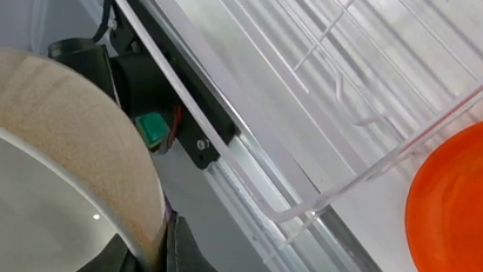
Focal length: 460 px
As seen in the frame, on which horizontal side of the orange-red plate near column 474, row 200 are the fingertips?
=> left
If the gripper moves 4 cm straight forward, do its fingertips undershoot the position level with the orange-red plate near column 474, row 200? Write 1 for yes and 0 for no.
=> 1
